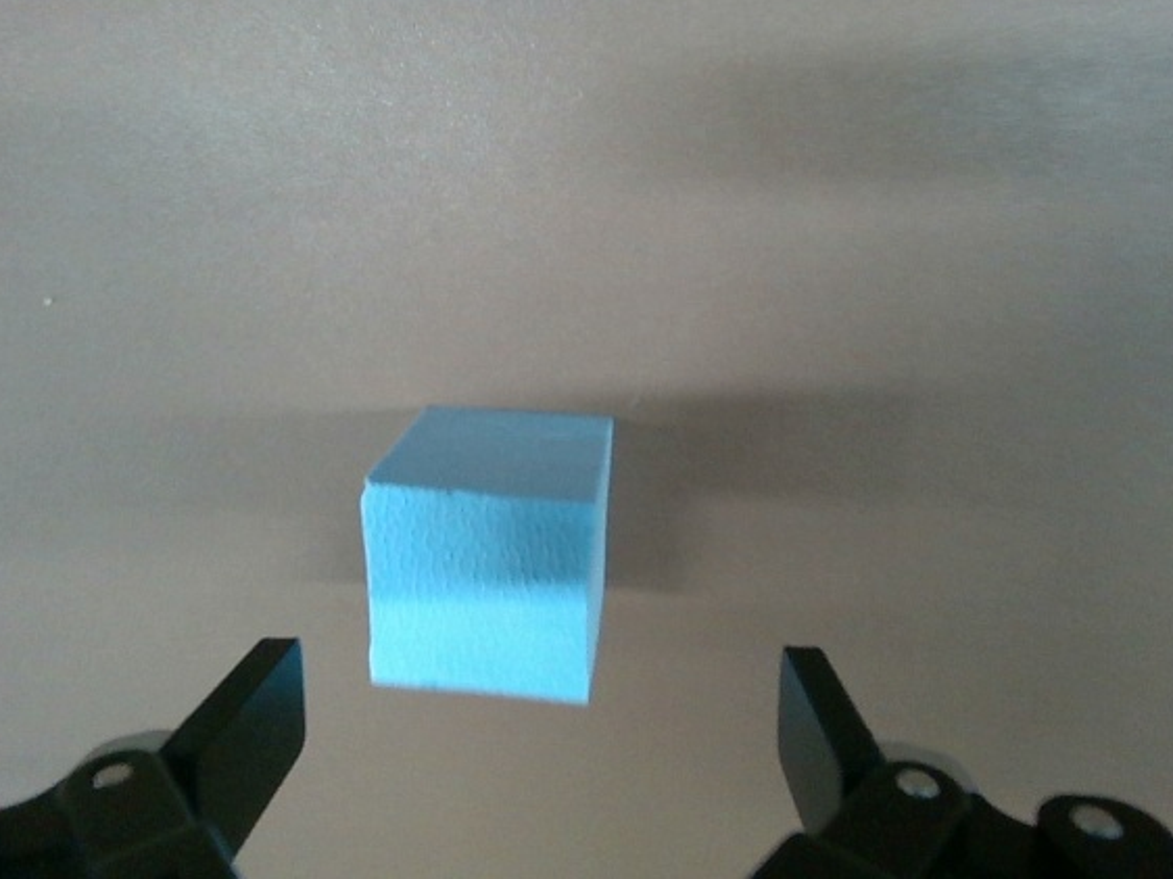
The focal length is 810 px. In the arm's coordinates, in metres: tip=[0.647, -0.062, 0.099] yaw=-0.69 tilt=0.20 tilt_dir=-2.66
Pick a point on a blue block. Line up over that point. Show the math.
Blue block: at (485, 558)
Spot straight below the gripper: (566, 581)
Gap right in the picture ≈ -0.021 m
Gap up in the picture ≈ 0.006 m
Picture right, in the arm's axes = (cos(yaw), sin(yaw)) = (cos(-0.69), sin(-0.69)) = (0.771, -0.637)
Picture up, in the arm's axes = (-sin(yaw), cos(yaw)) = (0.637, 0.771)
Move = gap right · picture right + gap up · picture up = -0.021 · (0.771, -0.637) + 0.006 · (0.637, 0.771) = (-0.012, 0.018) m
Goal = tip + move = (0.647, -0.062) + (-0.012, 0.018) = (0.635, -0.044) m
Length of the move = √((-0.012)² + 0.018²) = 0.022 m
Already lined up (within 0.02 m)? 0.022 ≥ 0.02, so no
